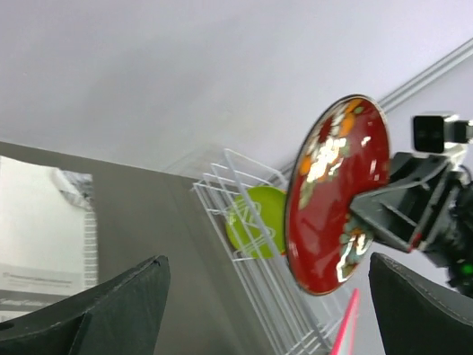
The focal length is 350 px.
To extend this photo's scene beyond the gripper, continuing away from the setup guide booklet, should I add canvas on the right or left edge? right
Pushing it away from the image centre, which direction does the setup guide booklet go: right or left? left
